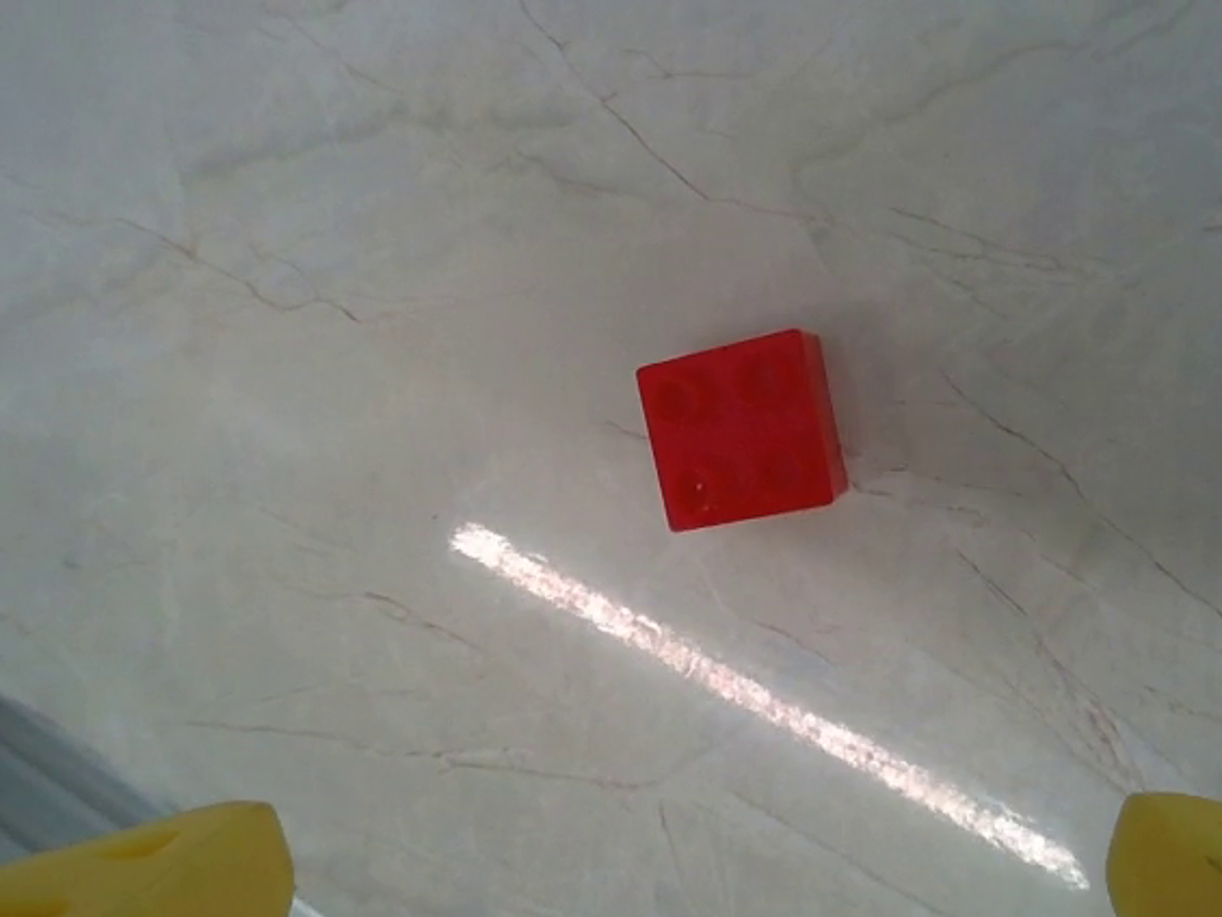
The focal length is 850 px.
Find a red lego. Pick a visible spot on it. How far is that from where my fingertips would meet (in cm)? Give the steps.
Where the fingertips would meet: at (695, 842), depth ≈ 9.3 cm
Red lego: at (742, 427), depth ≈ 15.2 cm
Forward = object depth - fingertip depth = 15.2 - 9.3 = 5.9 cm
Right of the fingertips ≈ 0.9 cm
Down from the fingertips ≈ -5.2 cm
Distance = √(forward² + right² + down²) = √(5.9² + 0.9² + (-5.2)²) = 7.9 cm
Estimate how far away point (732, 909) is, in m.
0.19
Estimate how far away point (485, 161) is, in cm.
18.1
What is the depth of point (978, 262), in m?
0.15
